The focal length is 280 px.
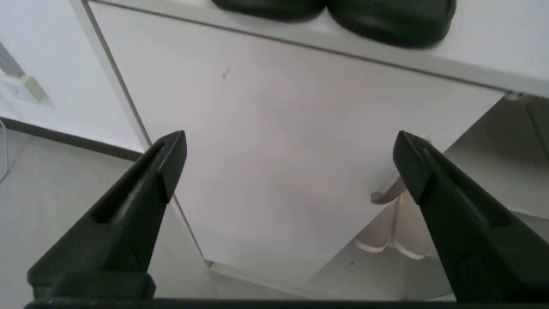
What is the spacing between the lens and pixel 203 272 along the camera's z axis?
29.98 inches

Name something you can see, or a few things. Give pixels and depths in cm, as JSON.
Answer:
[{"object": "pale slipper", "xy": [388, 240], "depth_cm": 50.0}]
